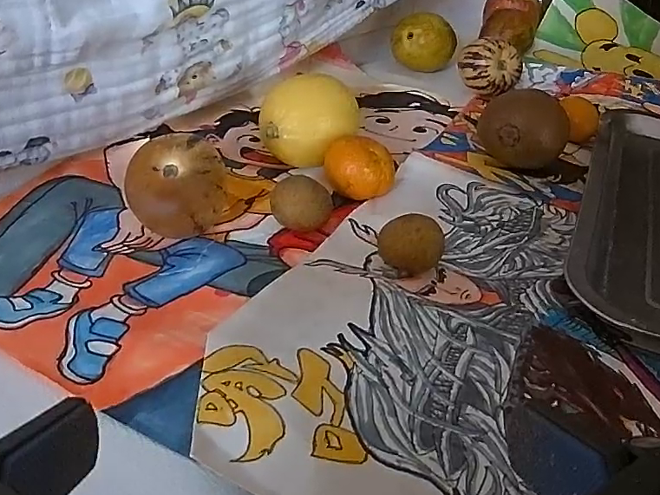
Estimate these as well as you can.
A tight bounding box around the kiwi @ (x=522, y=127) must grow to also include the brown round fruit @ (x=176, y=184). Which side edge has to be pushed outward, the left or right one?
left
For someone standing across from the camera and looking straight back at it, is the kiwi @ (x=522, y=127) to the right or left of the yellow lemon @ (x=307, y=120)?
left
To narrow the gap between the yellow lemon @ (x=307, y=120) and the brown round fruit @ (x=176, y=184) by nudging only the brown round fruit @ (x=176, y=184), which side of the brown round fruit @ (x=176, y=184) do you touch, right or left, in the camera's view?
left
